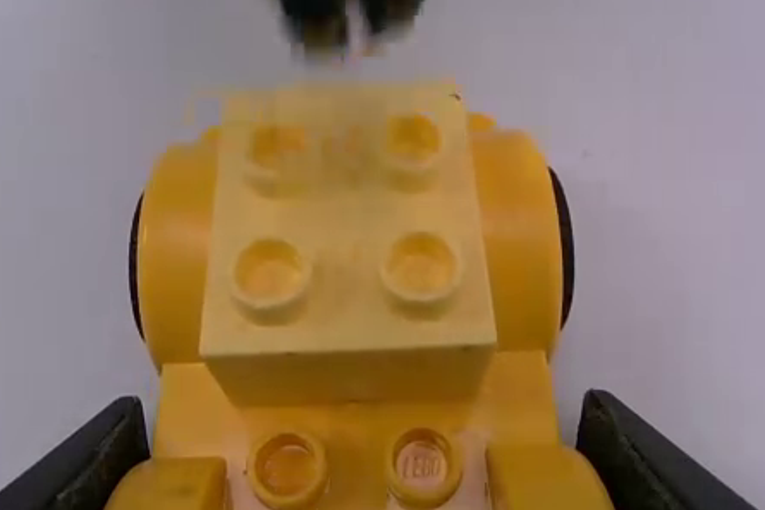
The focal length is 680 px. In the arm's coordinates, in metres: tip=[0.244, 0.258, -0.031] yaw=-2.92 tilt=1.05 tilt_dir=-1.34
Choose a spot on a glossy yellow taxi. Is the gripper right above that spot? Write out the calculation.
Glossy yellow taxi: at (346, 457)
Spot straight below the gripper: (366, 435)
Offset right in the picture ~ -0.002 m
Offset up in the picture ~ -0.006 m
Picture right, in the arm's axes = (cos(yaw), sin(yaw)) = (cos(-2.92), sin(-2.92)) = (-0.976, -0.220)
Picture up, in the arm's axes = (-sin(yaw), cos(yaw)) = (0.220, -0.976)
Move = offset right * picture right + offset up * picture up = -0.002 * (-0.976, -0.220) + (-0.006) * (0.220, -0.976) = (0.001, 0.006) m
Goal = tip + move = (0.244, 0.258) + (0.001, 0.006) = (0.245, 0.264) m
Distance to move = sqrt(0.001**2 + 0.006**2) = 0.006 m
Lined up (within 0.02 m)? 0.006 < 0.02, so yes
